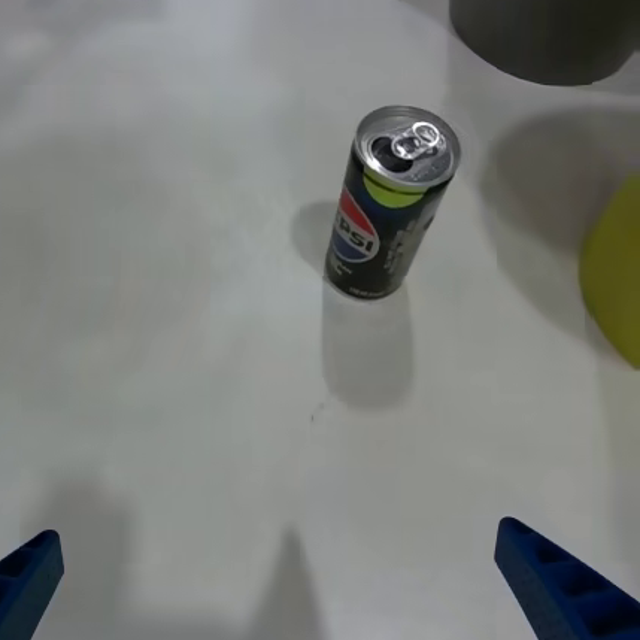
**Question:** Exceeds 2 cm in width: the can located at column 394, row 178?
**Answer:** yes

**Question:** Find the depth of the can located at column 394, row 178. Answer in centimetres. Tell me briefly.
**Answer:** The can located at column 394, row 178 sits 26.8 cm from the camera.

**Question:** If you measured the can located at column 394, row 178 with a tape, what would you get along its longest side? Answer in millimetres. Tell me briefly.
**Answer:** The estimate for the length of the can located at column 394, row 178 is 107 mm.

